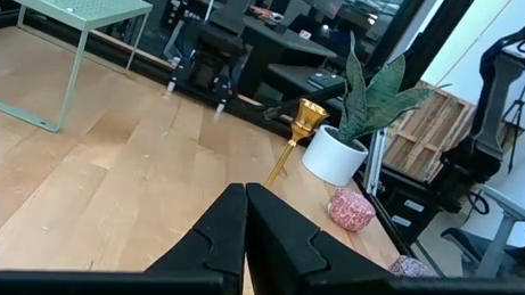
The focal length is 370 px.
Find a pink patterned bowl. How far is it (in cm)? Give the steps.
Position in the image: (350, 210)
Edge pixels: (334, 194), (364, 225)
Size in the image = sqrt((364 - 334)^2 + (225 - 194)^2) = 43 px
True size: about 5.8 cm
Distance from the camera = focal length * true size / size in the image = 370 * 5.8 / 43 = 49.9 cm
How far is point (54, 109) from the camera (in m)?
0.468
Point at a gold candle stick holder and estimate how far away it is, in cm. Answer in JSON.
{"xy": [312, 113], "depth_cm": 45.5}
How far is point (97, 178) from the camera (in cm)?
38.4
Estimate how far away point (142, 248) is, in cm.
32.3
